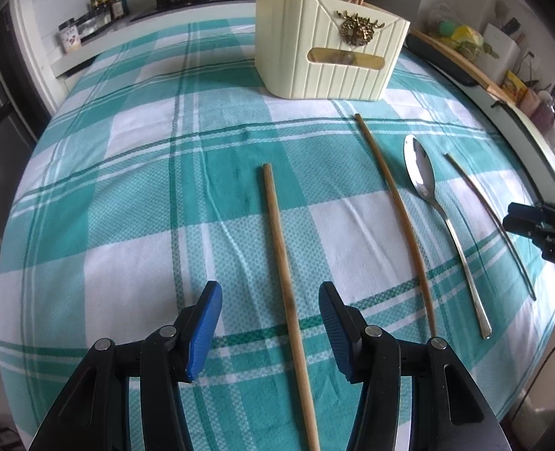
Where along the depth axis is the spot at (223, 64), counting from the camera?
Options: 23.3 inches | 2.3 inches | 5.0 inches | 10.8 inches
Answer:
10.8 inches
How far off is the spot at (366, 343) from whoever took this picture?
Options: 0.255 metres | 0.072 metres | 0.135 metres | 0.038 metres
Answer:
0.072 metres
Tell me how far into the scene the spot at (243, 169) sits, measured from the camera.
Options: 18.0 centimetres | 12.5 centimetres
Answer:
18.0 centimetres
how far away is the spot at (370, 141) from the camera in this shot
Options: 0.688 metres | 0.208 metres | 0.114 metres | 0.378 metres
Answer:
0.208 metres
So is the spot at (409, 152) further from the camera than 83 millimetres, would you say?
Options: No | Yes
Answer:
Yes
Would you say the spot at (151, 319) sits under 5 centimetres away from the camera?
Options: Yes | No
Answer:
No
